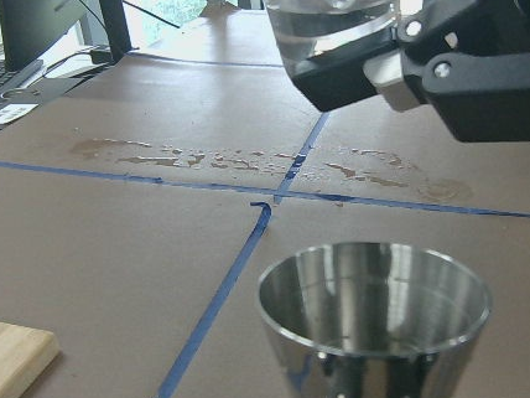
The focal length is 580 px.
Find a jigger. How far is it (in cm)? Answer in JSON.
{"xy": [374, 325], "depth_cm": 22.5}
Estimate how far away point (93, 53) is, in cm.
122.8
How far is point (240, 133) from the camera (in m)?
0.717
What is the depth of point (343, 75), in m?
0.184
